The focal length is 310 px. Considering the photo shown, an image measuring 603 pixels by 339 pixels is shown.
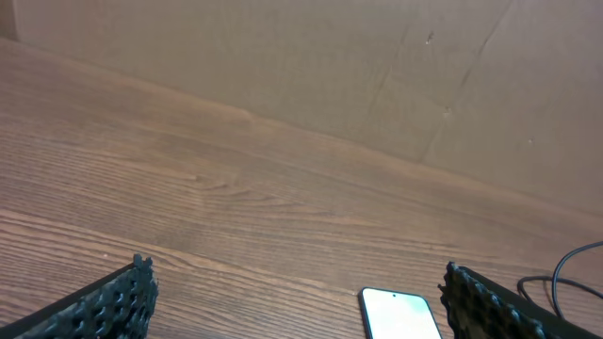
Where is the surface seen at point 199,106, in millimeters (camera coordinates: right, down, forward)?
(-190, -117, 563)

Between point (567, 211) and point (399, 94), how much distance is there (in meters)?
0.473

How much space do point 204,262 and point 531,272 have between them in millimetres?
453

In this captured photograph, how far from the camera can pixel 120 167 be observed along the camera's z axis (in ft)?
1.189

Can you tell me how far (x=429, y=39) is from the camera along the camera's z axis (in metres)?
0.541

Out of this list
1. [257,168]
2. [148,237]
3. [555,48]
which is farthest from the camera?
[555,48]

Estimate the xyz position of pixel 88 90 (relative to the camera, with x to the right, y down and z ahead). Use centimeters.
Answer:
(-34.7, -12.9, 49.0)

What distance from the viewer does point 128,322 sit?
8.2 cm

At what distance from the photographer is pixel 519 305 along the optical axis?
67mm

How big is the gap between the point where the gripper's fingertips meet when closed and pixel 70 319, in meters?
0.057

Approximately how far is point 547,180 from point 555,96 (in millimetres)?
197

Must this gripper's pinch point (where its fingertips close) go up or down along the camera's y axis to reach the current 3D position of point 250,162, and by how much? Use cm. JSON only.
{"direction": "up", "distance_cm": 4.5}

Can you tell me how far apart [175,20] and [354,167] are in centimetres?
41.1

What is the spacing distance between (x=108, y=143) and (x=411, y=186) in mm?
475

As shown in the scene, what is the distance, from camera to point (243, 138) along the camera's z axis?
0.511 metres

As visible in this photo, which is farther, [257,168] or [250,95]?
[250,95]

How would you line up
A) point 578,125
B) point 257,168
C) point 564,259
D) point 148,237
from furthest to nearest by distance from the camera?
point 578,125 → point 564,259 → point 257,168 → point 148,237

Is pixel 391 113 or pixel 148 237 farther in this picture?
pixel 391 113

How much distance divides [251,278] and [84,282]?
13.4cm

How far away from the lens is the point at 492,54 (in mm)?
550

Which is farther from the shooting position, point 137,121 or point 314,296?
point 137,121

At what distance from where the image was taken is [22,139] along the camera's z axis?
0.352 meters

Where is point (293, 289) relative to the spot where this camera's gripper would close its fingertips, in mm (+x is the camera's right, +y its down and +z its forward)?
(-8, 81, 198)

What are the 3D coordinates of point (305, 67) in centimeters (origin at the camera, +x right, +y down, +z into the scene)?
(0.6, -19.2, 57.1)

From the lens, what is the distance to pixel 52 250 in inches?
10.01

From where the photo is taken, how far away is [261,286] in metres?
0.286

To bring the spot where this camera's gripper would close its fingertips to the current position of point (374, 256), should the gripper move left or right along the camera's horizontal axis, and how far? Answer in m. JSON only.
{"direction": "right", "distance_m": 0.087}
